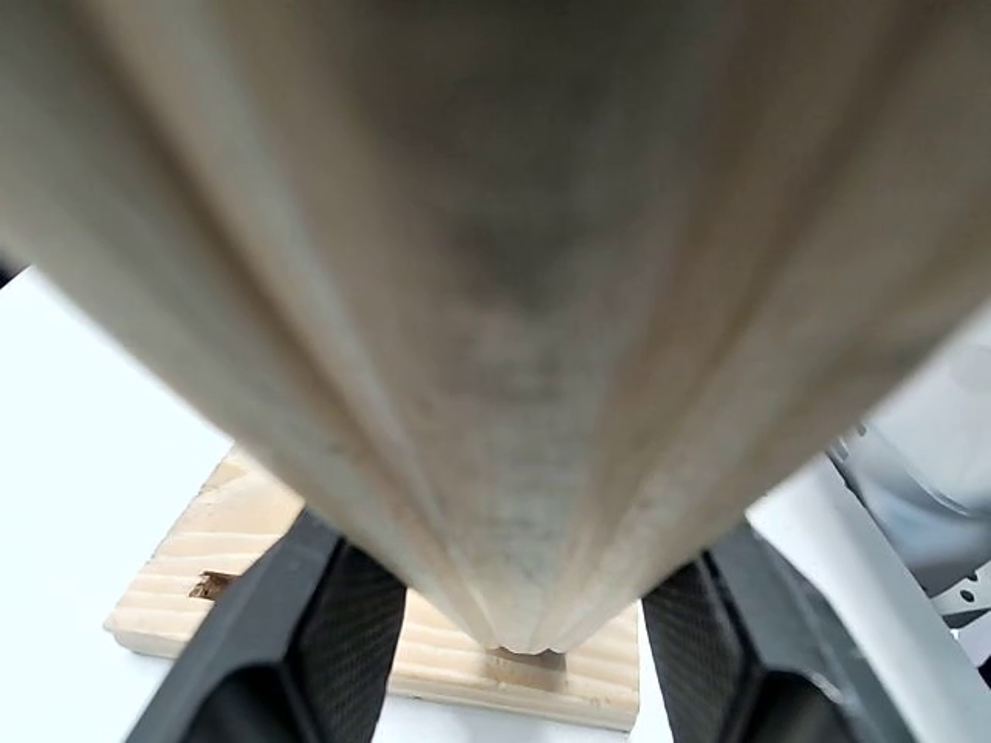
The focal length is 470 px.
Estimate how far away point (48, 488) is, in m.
0.278
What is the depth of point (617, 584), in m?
0.072
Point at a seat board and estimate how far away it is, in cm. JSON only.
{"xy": [168, 601], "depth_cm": 17.8}
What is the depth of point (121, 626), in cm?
17.6
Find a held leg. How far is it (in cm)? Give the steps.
Location: (496, 310)
Edge pixels: (101, 325), (962, 325)
Size in pixels = 962 - 101 = 861 px
Real size ≈ 8.0 cm
Depth = focal length * real size / size in pixels = 470 * 8.0 / 861 = 4.4 cm
